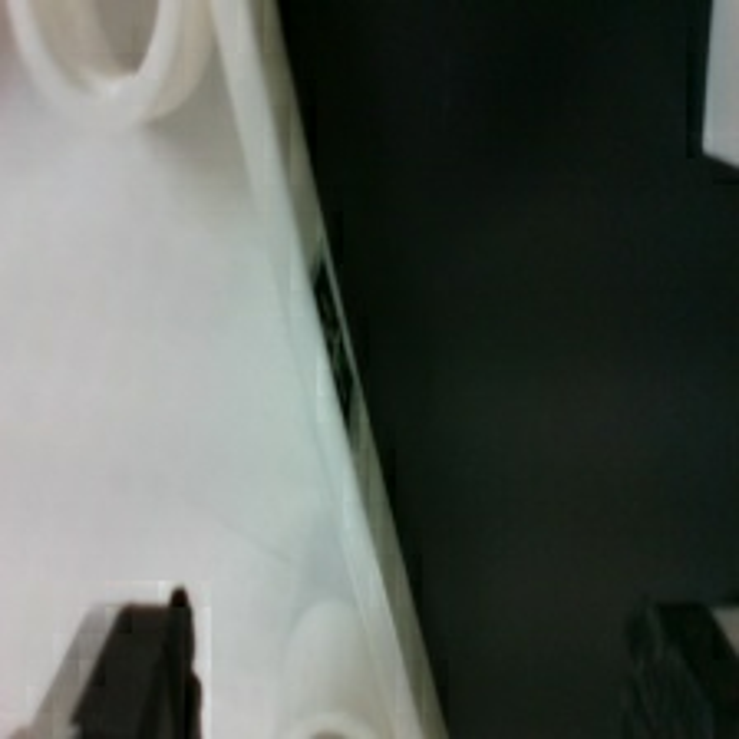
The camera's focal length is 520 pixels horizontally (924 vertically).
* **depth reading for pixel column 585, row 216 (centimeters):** 13.0
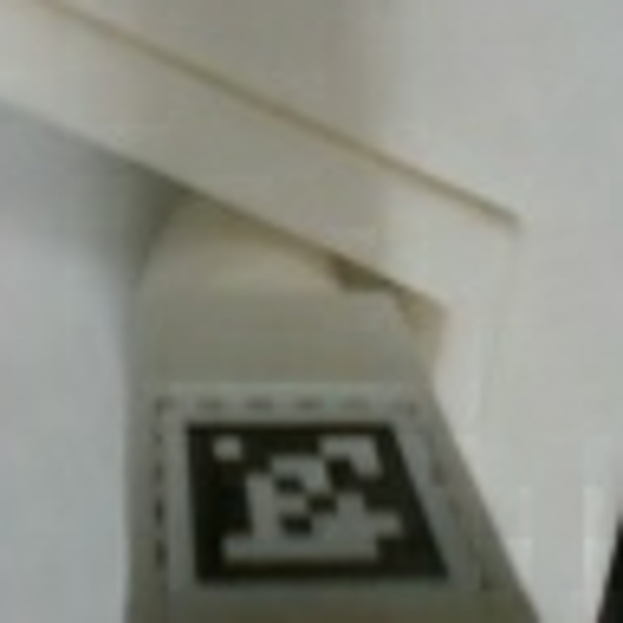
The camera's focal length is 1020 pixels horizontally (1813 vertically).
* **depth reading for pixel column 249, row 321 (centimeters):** 11.6
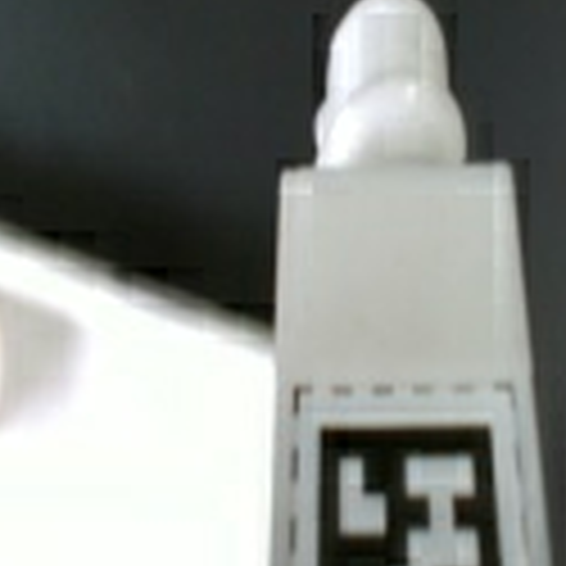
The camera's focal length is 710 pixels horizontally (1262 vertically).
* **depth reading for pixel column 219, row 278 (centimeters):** 22.1
